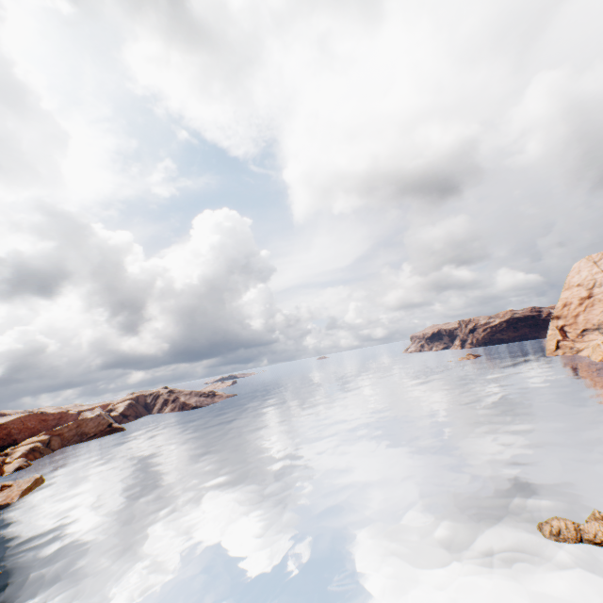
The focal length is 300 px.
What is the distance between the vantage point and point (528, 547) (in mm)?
19891

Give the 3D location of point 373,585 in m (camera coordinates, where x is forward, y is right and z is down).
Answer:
(19.20, 4.59, 18.09)

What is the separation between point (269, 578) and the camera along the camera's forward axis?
21.5 metres

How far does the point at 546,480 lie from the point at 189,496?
3889 centimetres

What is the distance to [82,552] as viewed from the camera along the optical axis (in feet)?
97.9

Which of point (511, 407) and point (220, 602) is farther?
point (511, 407)

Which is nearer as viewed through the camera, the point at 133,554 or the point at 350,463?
the point at 133,554

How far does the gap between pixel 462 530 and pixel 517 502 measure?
6.05 m

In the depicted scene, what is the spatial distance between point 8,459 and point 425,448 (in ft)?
333

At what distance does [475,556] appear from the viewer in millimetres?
20000

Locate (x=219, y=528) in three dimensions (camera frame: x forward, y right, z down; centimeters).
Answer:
(2948, -806, 2216)

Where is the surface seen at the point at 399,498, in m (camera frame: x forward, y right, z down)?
(28.56, 9.33, 18.70)

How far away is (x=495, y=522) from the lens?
75.1 ft

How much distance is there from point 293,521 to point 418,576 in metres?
12.5

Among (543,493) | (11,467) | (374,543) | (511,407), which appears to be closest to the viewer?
(374,543)

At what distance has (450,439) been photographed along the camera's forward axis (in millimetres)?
40531

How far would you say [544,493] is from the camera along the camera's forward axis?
2525cm

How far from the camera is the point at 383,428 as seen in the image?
51.0 meters

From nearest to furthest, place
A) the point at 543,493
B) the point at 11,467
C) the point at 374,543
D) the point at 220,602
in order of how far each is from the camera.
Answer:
the point at 220,602 → the point at 374,543 → the point at 543,493 → the point at 11,467

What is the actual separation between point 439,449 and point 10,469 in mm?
95168

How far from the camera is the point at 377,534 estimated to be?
24016mm

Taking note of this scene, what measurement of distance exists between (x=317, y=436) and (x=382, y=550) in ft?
104

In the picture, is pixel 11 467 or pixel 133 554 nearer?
pixel 133 554
